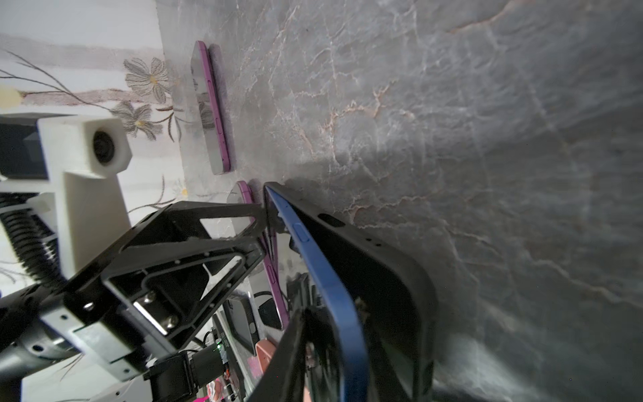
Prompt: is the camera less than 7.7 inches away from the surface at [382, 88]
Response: yep

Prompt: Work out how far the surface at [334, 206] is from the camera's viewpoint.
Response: 5 inches

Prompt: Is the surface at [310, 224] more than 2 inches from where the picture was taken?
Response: yep

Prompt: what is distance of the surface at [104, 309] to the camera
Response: 5 inches

